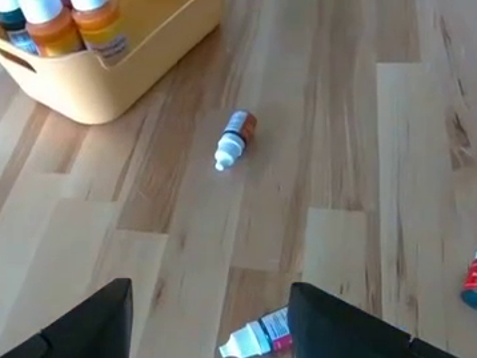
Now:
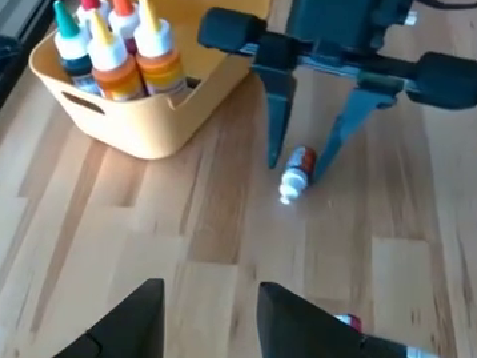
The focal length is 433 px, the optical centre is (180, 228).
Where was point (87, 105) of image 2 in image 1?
[20, 62]
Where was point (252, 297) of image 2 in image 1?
[179, 265]
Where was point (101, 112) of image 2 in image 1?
[33, 70]
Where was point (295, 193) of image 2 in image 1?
[229, 159]
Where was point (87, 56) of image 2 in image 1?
[19, 8]
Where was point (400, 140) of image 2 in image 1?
[349, 108]
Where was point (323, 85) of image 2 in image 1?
[276, 48]
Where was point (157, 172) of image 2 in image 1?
[98, 138]
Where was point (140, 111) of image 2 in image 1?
[71, 68]
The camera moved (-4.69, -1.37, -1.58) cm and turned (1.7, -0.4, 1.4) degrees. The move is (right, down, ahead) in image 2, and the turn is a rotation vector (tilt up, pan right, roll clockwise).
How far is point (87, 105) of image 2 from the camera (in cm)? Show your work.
Match in image 1: (20, 62)
Lens distortion: small
With the camera's turn undone = (20, 62) rotated by (-1.7, 0.4, -1.4) degrees = (21, 81)
Parallax in x = 21 − 87 = -66 px
Pixels from centre = 21 − 180 = -159 px
Depth = (focal length × move right − pixels from centre × move ahead) ÷ parallax = (433 × (-4.69) − (-159) × (-1.58)) ÷ (-66) = (-2030.77 − 251.22) ÷ (-66) = -2281.99 ÷ (-66) = 34.6 cm
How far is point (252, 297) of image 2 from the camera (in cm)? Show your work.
Match in image 1: (179, 265)
Lens distortion: small
With the camera's turn undone = (179, 265) rotated by (-1.7, 0.4, -1.4) degrees = (183, 278)
Parallax in x = 183 − 252 = -69 px
Pixels from centre = 183 − 180 = 3 px
Depth = (focal length × move right − pixels from centre × move ahead) ÷ parallax = (433 × (-4.69) − 3 × (-1.58)) ÷ (-69) = (-2030.77 − (-4.74)) ÷ (-69) = -2026.03 ÷ (-69) = 29.4 cm
